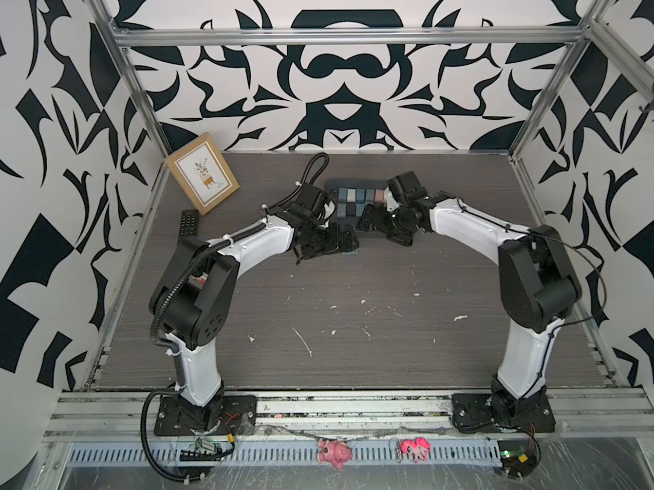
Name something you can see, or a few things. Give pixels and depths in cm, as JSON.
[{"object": "wooden picture frame", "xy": [203, 173], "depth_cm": 105.2}, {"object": "white slotted cable duct", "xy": [126, 454], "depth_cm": 71.5}, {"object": "black remote control", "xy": [189, 218], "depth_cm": 103.2}]
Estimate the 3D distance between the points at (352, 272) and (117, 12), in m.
0.874
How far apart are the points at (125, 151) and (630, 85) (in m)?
1.240
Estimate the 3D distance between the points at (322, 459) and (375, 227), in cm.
46.8
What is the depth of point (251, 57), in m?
1.010
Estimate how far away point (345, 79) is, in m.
1.068
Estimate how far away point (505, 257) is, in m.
0.516
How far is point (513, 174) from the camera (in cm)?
120.9
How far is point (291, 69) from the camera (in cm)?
103.8
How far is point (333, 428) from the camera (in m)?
0.745
